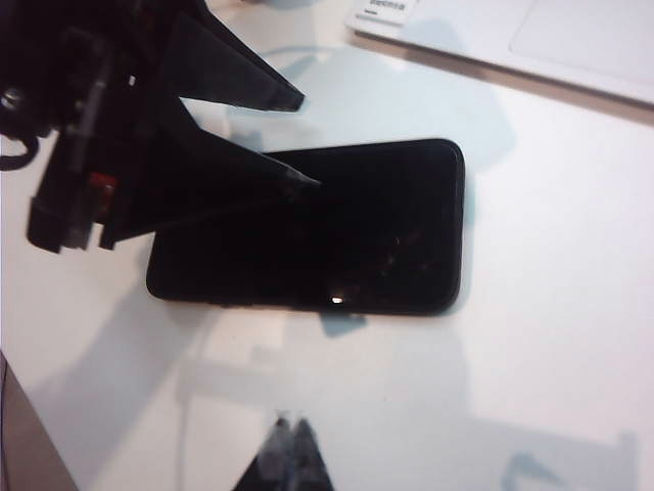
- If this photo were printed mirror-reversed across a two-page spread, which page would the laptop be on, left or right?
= left
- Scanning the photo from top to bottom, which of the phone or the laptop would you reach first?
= the laptop
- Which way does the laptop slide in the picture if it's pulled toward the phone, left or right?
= left
